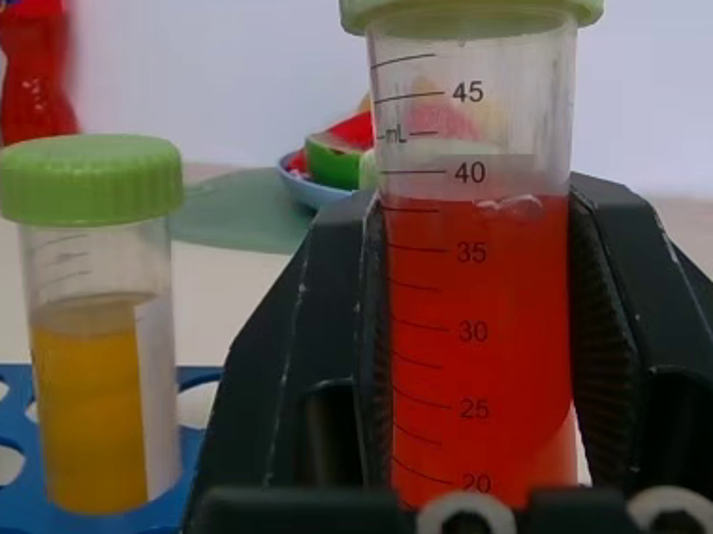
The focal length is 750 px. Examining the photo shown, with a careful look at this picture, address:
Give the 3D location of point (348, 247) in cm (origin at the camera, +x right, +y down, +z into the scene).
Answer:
(-0.1, -0.2, 8.6)

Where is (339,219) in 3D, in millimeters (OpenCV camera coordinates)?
(-2, -6, 93)

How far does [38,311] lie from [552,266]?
4.10 inches

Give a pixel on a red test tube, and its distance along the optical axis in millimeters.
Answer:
(480,296), 90 millimeters

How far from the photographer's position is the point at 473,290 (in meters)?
0.090

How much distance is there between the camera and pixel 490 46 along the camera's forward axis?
8.3 cm

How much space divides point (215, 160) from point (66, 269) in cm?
56.3

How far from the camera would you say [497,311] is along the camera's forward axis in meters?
0.090

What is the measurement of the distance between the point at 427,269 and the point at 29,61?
0.663 metres

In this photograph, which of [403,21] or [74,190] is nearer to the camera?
[403,21]

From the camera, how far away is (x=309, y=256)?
0.085 meters

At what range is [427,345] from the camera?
0.309ft

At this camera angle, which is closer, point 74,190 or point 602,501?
point 602,501

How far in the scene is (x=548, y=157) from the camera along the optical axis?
8.7 cm

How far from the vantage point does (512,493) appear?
9.6 cm

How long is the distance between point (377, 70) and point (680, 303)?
46 millimetres

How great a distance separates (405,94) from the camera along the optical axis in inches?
3.48

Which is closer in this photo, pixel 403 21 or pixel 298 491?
pixel 298 491
